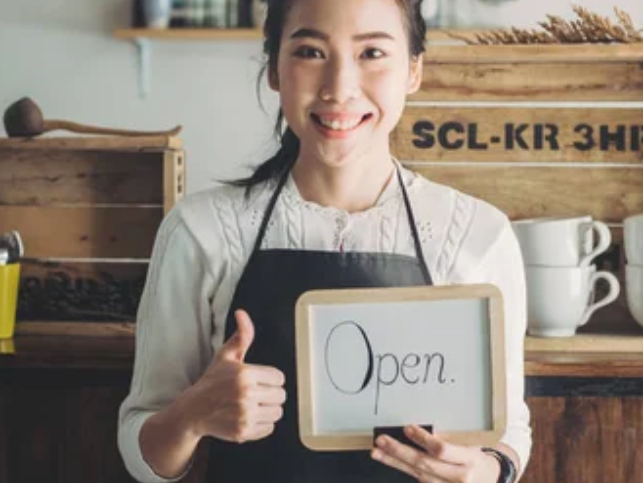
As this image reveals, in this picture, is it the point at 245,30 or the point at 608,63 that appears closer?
the point at 608,63

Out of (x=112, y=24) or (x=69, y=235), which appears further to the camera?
(x=112, y=24)

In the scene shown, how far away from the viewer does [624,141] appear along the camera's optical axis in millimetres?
2031

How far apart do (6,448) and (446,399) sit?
90 centimetres

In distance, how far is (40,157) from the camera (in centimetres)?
228

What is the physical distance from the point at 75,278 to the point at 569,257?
0.93m

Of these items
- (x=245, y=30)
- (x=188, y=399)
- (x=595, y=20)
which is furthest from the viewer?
(x=245, y=30)

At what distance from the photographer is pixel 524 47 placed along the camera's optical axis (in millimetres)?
1945

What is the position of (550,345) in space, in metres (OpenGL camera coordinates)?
(0.37, -0.17, -1.91)

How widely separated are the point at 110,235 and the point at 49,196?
14 centimetres

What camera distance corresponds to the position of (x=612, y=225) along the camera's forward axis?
80.8 inches

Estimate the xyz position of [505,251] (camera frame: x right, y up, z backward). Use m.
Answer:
(0.23, -0.01, -1.47)

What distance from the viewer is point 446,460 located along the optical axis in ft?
4.32

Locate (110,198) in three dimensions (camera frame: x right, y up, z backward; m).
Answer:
(-0.39, 0.08, -2.25)

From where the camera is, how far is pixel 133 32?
4.42m

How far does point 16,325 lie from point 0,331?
10 centimetres

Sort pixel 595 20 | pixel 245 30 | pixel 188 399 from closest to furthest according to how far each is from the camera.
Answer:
pixel 188 399, pixel 595 20, pixel 245 30

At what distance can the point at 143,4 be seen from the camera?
14.6 ft

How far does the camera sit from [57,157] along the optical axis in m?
2.28

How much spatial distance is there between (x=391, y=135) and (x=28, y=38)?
2964 mm

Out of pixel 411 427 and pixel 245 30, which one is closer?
pixel 411 427

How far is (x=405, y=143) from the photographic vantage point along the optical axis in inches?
81.8

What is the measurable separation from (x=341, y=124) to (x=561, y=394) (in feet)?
2.23
